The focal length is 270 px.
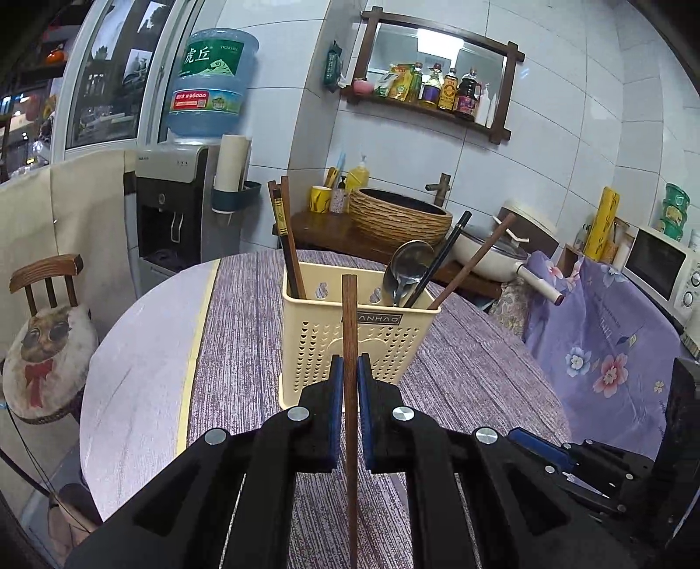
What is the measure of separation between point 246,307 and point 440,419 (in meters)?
0.343

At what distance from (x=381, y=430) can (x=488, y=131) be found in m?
1.217

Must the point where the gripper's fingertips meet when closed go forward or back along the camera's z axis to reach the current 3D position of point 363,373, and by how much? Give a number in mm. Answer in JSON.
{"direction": "back", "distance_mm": 27}

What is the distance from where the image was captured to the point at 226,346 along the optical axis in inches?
13.33

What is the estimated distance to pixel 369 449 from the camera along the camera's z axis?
0.221 feet

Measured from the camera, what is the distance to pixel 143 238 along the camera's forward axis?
0.731 metres

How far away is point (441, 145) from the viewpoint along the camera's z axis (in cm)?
100.5

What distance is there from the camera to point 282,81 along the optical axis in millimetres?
670

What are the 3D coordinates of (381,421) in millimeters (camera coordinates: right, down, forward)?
(10, 40, 77)

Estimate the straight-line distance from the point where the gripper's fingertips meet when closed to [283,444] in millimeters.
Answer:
69

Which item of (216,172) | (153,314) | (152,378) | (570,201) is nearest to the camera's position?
(152,378)

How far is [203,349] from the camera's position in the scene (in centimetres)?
32.1

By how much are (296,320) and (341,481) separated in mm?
166

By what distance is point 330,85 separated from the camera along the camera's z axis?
0.760 metres

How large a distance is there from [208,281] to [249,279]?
83mm

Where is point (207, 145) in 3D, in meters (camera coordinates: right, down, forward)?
(-0.397, -0.410, 0.581)

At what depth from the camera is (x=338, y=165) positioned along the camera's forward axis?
1.101 meters

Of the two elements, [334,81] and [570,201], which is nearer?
[334,81]

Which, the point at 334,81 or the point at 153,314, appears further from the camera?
the point at 334,81

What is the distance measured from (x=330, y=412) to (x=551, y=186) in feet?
4.619

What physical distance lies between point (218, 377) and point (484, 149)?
1.258m

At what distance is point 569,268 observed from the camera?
3.284 ft

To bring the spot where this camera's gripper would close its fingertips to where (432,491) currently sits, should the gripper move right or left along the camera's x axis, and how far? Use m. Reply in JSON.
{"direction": "right", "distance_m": 0.019}

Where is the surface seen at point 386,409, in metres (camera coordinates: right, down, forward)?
(0.012, 0.038, 0.082)

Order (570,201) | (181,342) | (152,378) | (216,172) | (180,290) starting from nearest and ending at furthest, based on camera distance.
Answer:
(152,378) → (181,342) → (180,290) → (216,172) → (570,201)

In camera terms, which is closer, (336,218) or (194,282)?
(194,282)

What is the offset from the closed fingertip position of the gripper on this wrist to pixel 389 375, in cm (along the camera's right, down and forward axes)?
(4.1, 5.2, 14.5)
